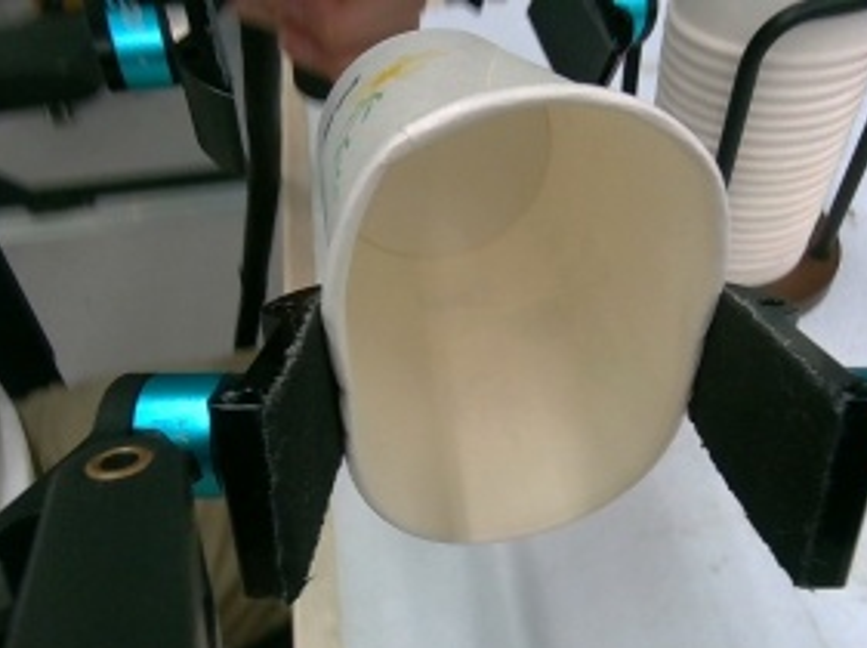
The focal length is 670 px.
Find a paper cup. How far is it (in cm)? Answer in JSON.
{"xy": [526, 208], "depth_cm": 14.0}
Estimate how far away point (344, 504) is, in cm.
24.0
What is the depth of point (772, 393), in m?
0.091
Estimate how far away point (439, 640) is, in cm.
20.7
